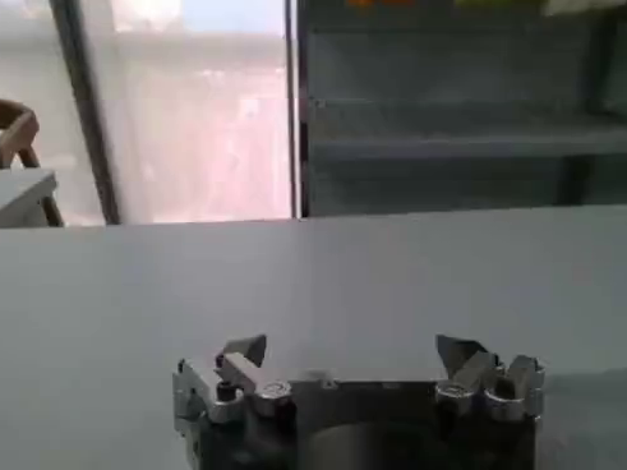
Query: Which is nearer in depth, the point at column 137, row 151 or the point at column 558, row 402? Reply in plain English.
Result: The point at column 558, row 402, by the look of it.
Query: The point at column 608, row 101 and the point at column 470, row 244: distance? Give it in millimeters. Reply in plain English.
Result: Roughly 1164 mm in a straight line.
Query: Does the gap between the lens and the point at column 51, row 317 exceed 760 mm?
Result: No.
Query: How far is the point at column 309, row 74 from me, looking through this camera? Give it in millimeters. Reply in plain English.
Result: Close to 1211 mm.
Query: Say the depth of the point at column 608, row 101. Give it in millimeters. Reply in plain English.
Result: About 1211 mm.
Query: What distance separates the point at column 499, row 346 from the camera? Give it in millimeters. Reply in plain English.
Result: The camera is 272 mm from the point at column 499, row 346.
